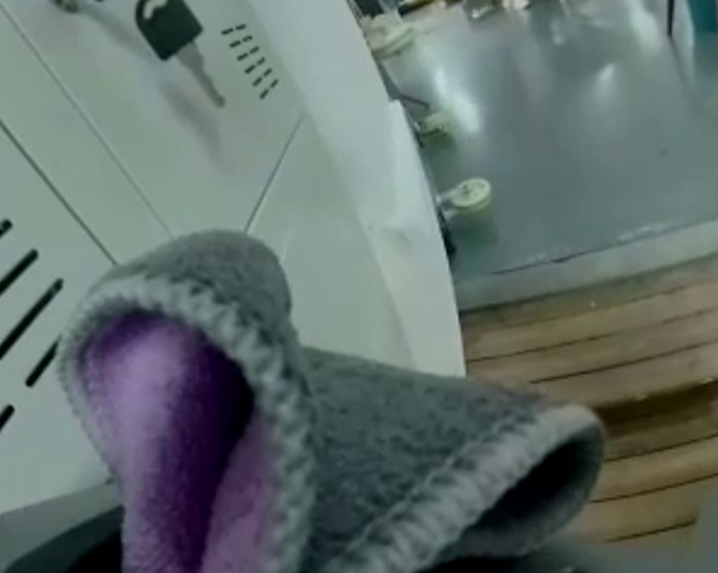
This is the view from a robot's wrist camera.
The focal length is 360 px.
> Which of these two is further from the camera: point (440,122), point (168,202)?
point (440,122)
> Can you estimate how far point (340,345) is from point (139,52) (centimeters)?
23.7 cm
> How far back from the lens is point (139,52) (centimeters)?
12.8 cm
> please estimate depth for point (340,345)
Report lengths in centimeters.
29.0 cm
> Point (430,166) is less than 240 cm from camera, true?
yes
